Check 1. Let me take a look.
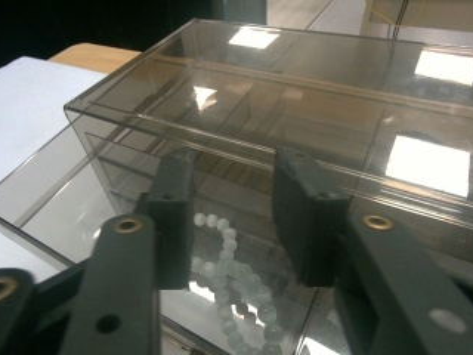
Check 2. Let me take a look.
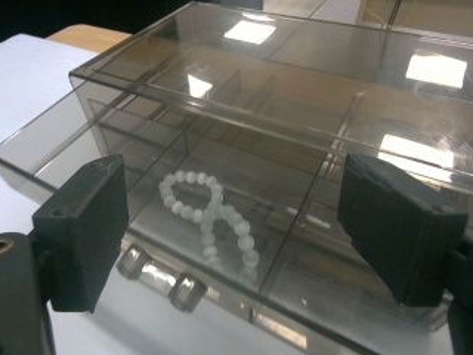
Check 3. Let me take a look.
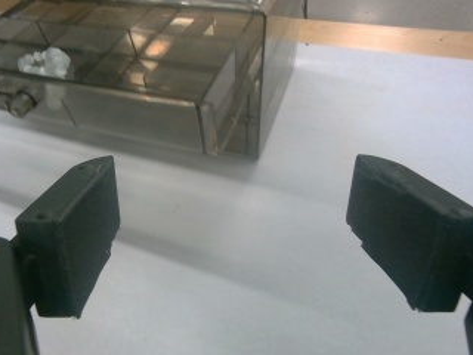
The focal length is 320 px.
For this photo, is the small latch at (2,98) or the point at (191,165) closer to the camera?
the small latch at (2,98)

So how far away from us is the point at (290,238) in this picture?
19.7 centimeters

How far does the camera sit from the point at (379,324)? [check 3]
16.5 centimeters

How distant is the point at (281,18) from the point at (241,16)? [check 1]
80.5 centimeters

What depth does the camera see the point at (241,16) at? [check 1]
164.4 centimeters

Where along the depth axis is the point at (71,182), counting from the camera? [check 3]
7.9 centimeters

